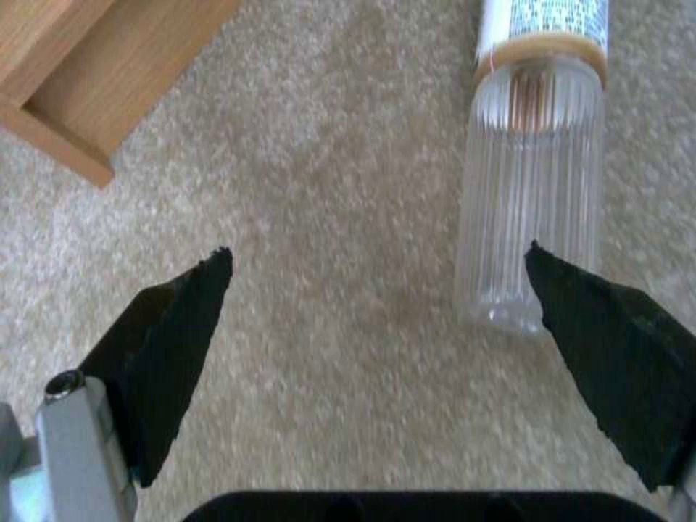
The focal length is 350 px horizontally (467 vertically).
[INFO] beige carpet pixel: (327, 218)
